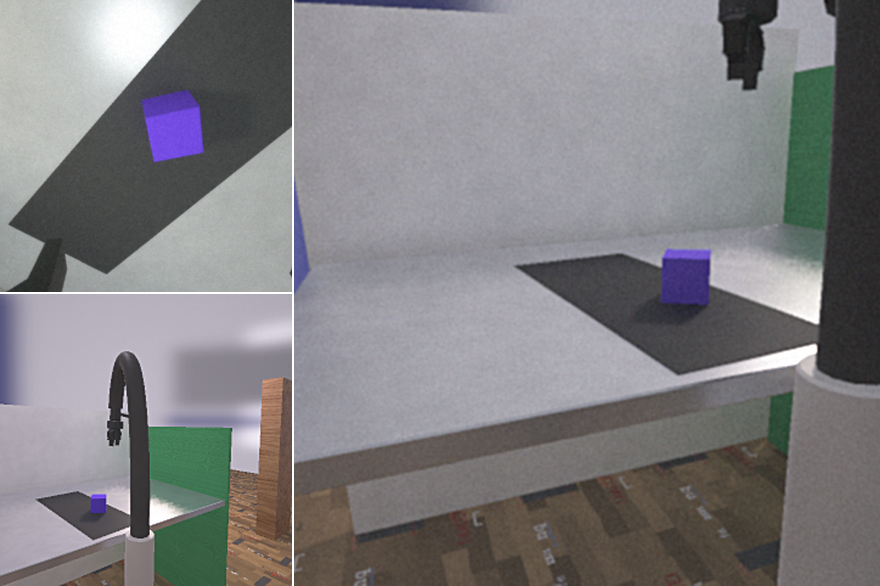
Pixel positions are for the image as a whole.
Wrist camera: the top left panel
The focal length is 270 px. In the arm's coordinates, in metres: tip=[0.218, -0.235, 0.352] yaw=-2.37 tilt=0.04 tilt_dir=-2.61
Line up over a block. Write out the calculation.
Block: at (173, 125)
Spot straight below the gripper: (137, 76)
Gap right in the image ≈ 0.038 m
Gap up in the image ≈ -0.040 m
Image right, in the arm's axes = (cos(yaw), sin(yaw)) = (cos(-2.37), sin(-2.37)) = (-0.717, -0.697)
Image up, in the arm's axes = (-sin(yaw), cos(yaw)) = (0.697, -0.717)
Move = gap right * image right + gap up * image up = 0.038 * (-0.717, -0.697) + (-0.040) * (0.697, -0.717) = (-0.055, 0.002) m
Goal = tip + move = (0.218, -0.235) + (-0.055, 0.002) = (0.163, -0.233) m
Distance to move = sqrt((-0.055)^2 + 0.002^2) = 0.055 m
Lined up before the move (within 0.02 m)? 0.055 >= 0.02, so no
